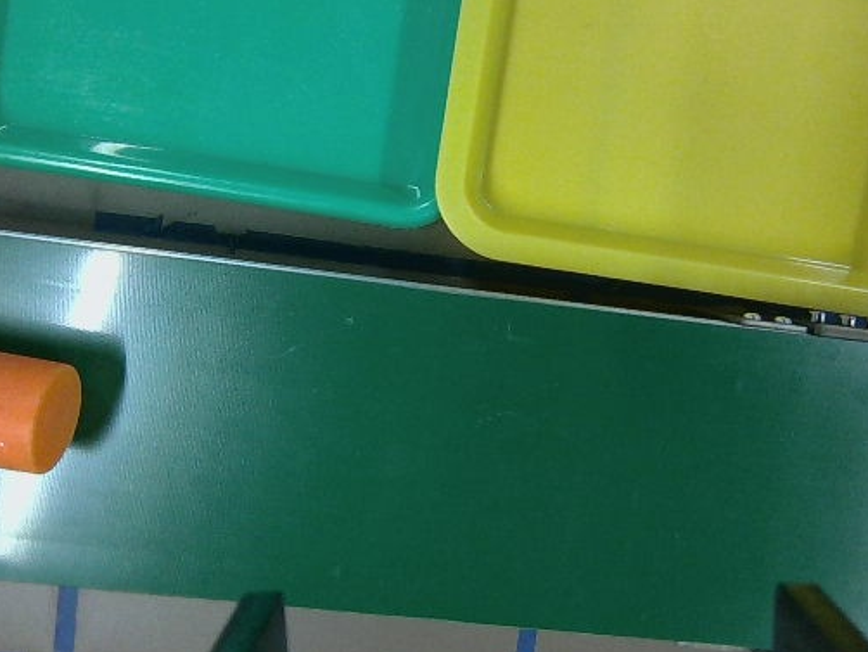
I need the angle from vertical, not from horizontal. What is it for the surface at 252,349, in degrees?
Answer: 88 degrees
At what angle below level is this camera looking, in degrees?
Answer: 83 degrees
